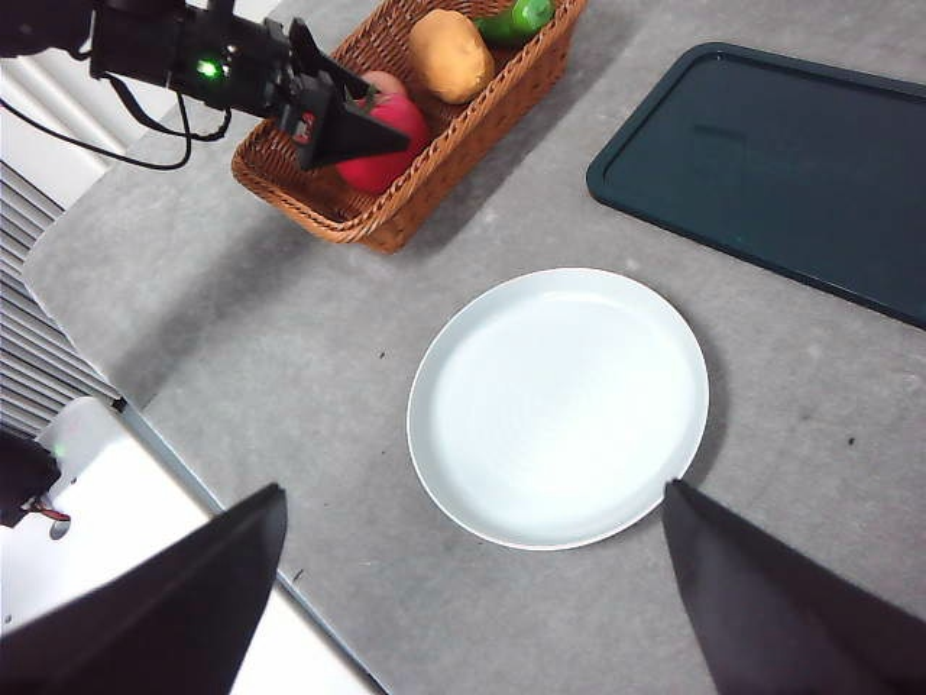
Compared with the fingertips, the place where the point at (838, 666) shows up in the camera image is lower.
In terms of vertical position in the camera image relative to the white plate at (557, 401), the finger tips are further down.
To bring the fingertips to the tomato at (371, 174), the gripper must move 8.2 centimeters to the left, 1.1 centimeters up and 43.1 centimeters forward.
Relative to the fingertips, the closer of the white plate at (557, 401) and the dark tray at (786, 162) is the white plate.
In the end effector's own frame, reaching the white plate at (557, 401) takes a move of 5.1 centimeters to the right, 10.7 centimeters down and 26.0 centimeters forward.
